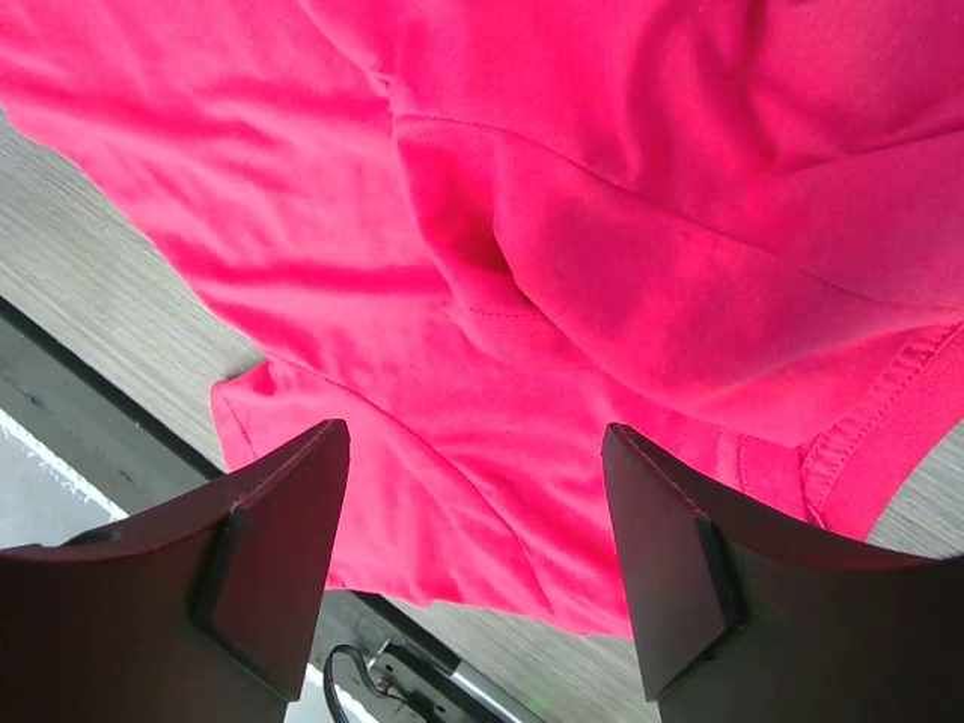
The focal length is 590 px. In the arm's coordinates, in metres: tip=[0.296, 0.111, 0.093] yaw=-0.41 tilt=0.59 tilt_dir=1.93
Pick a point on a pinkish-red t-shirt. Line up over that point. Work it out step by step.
Pinkish-red t-shirt: at (500, 229)
Going straight down, the gripper lands at: (551, 343)
Error right in the picture ≈ -0.017 m
Error up in the picture ≈ 0.037 m
Picture right, in the arm's axes = (cos(yaw), sin(yaw)) = (cos(-0.41), sin(-0.41)) = (0.917, -0.399)
Picture up, in the arm's axes = (-sin(yaw), cos(yaw)) = (0.399, 0.917)
Move = error right × picture right + error up × picture up = -0.017 × (0.917, -0.399) + 0.037 × (0.399, 0.917) = (-0.001, 0.041) m
New position = tip + move = (0.296, 0.111) + (-0.001, 0.041) = (0.295, 0.152) m
Length of the move = √((-0.001)² + 0.041²) = 0.041 m
Lined up before the move (within 0.02 m)? 0.041 ≥ 0.02, so no
